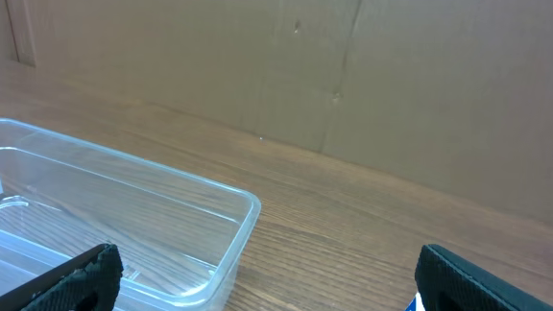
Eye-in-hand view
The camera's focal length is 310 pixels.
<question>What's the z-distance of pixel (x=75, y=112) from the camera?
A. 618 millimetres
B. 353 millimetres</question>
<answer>A</answer>
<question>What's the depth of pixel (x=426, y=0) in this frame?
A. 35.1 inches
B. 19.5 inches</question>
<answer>B</answer>
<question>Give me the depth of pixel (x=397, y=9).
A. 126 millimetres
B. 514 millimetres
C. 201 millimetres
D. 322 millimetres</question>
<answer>B</answer>
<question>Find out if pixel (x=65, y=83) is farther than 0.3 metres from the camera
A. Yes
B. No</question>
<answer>A</answer>
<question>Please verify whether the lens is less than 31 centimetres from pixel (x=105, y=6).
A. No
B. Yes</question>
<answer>A</answer>
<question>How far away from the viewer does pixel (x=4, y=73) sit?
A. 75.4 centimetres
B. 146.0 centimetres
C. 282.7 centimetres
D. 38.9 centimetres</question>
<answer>A</answer>
